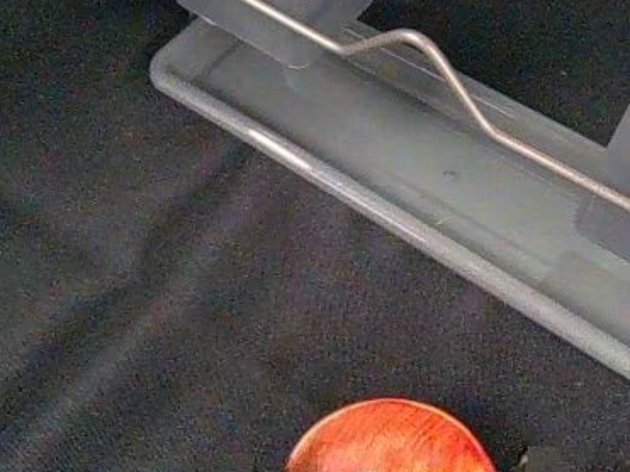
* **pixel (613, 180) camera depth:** 6 inches
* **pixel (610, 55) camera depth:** 10 inches
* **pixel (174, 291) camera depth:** 9 inches
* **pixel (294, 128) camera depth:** 10 inches
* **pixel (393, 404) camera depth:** 7 inches
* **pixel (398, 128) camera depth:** 10 inches
